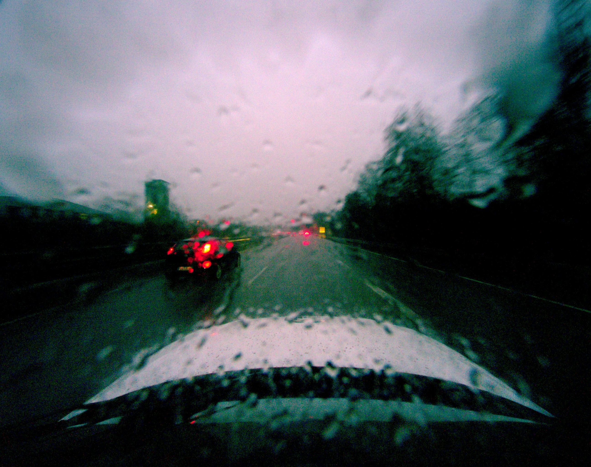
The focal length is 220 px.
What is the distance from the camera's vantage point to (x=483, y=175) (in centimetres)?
1740

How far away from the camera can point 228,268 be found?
27.7 feet

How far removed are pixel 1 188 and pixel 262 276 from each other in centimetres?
2403

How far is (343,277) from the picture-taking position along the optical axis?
24.8 ft

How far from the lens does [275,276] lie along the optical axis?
312 inches

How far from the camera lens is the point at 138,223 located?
1077 inches

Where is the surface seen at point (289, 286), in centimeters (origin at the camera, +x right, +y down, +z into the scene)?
(-30, 158, 647)

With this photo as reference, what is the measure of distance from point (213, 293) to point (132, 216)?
2791 cm

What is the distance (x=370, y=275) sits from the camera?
8080 millimetres

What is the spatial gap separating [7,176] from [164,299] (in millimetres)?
24959

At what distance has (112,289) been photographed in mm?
5142

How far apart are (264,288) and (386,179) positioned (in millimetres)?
17995

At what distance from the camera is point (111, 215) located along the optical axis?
26.2m

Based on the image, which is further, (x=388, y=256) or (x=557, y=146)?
(x=388, y=256)

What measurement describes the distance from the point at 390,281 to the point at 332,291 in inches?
93.4

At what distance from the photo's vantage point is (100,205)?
25080mm

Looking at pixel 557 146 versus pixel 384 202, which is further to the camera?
pixel 384 202

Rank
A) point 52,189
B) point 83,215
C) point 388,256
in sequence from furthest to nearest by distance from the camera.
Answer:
1. point 83,215
2. point 52,189
3. point 388,256

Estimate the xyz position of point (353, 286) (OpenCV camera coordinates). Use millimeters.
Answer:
(1512, 1530, 6251)

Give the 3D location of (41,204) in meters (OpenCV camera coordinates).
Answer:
(-21.68, -2.28, 18.55)

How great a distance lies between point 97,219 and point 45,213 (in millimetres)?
8568

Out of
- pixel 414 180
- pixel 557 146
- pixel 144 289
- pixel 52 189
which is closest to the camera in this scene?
pixel 144 289

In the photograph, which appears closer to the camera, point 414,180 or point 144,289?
point 144,289
